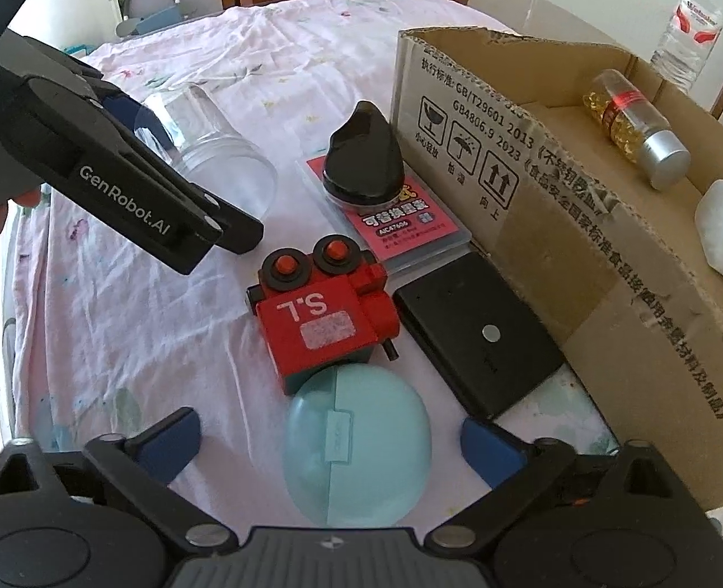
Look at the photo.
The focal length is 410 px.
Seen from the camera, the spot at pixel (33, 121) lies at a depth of 81 mm.
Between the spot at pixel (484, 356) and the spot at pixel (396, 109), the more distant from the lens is the spot at pixel (396, 109).
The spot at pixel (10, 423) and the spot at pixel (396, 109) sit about 251 mm from each other.
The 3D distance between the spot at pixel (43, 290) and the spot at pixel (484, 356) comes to 214 mm.
